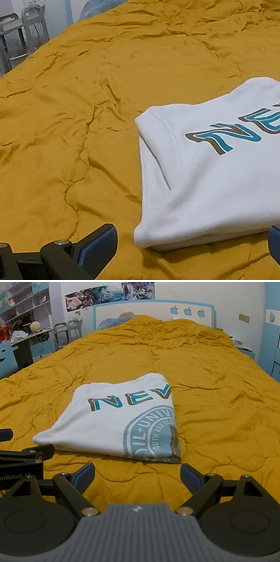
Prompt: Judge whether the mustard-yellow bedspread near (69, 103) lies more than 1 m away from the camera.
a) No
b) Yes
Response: a

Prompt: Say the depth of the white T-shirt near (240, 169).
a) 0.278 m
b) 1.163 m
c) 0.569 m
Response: a

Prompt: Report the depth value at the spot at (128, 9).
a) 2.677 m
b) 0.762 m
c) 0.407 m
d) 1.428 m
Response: d

